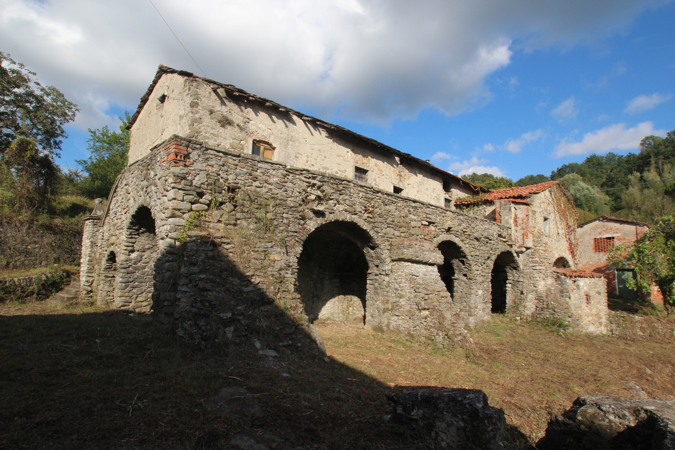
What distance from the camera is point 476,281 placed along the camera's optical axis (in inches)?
551

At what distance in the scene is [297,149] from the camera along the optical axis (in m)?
14.1

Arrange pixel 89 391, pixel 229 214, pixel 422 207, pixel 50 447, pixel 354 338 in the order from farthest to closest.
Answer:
pixel 422 207 → pixel 354 338 → pixel 229 214 → pixel 89 391 → pixel 50 447

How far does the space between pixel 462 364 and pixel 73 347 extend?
8.19 meters

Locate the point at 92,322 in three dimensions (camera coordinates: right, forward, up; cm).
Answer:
(-582, 819, -232)

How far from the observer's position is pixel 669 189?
1361 inches

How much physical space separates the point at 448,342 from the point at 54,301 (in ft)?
41.4

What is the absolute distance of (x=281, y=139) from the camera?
45.1ft

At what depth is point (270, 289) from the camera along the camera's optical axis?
24.0ft

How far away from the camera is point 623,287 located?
2330 centimetres

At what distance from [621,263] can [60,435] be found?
21.6m

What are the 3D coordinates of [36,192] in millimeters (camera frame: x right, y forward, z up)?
(-14601, 16750, 1598)

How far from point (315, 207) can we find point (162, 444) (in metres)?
6.06

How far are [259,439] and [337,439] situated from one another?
0.84 m

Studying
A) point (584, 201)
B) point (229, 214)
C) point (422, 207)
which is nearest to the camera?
point (229, 214)

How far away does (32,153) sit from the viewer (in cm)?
1706

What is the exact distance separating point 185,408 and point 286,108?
11593mm

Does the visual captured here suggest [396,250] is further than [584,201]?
No

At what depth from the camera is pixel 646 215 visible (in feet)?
108

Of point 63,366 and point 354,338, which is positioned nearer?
point 63,366

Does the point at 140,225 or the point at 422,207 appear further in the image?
the point at 422,207

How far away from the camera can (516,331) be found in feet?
46.3

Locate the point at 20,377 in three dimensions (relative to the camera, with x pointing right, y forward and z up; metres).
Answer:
(-4.37, 4.75, -2.10)
